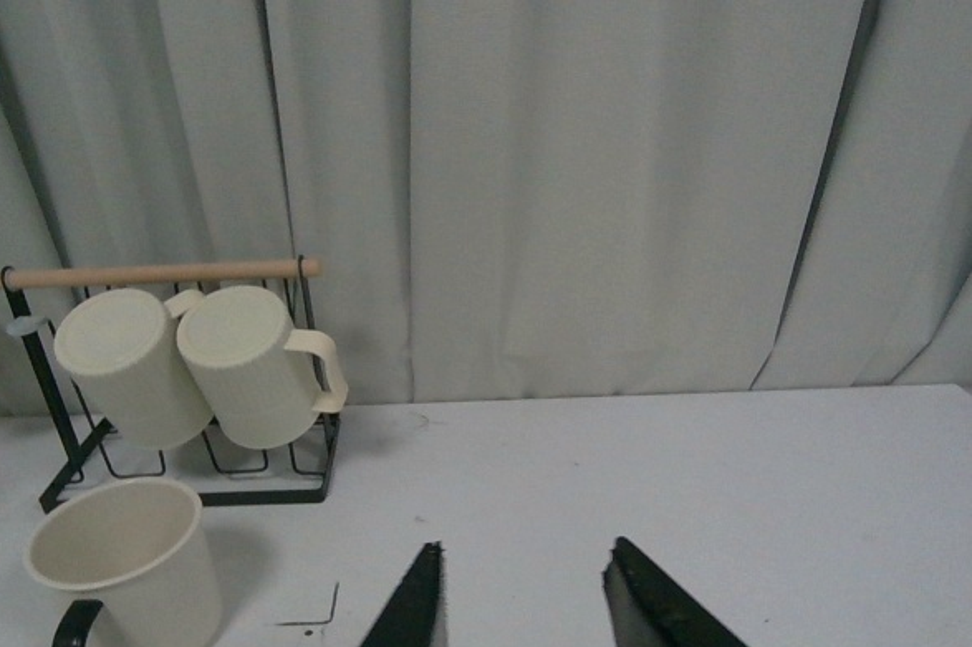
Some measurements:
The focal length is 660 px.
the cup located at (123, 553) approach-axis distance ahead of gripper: 23.4 cm
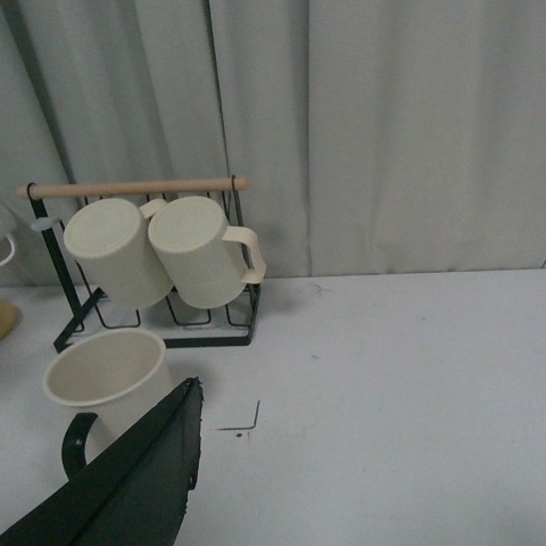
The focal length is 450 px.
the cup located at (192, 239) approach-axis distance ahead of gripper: 30.6 cm
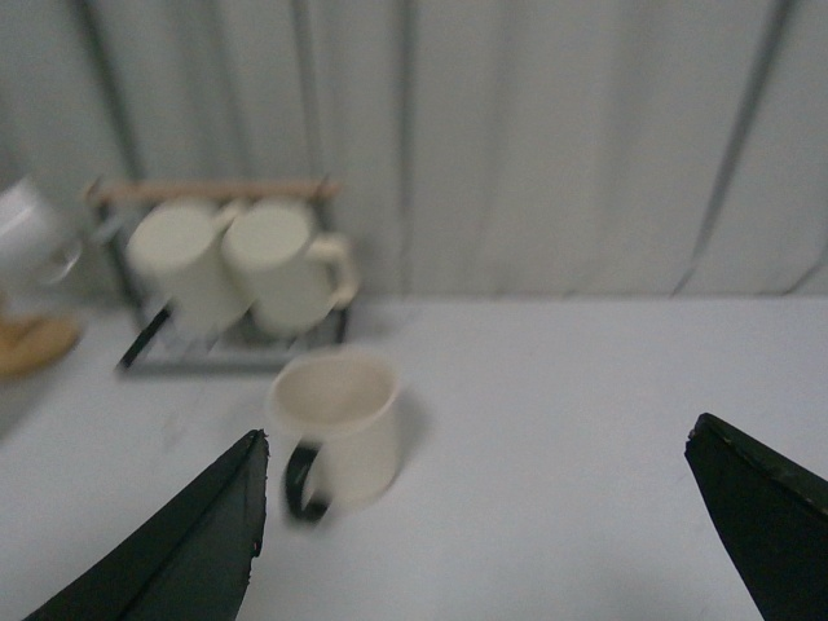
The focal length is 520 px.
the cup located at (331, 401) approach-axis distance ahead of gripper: 26.6 cm
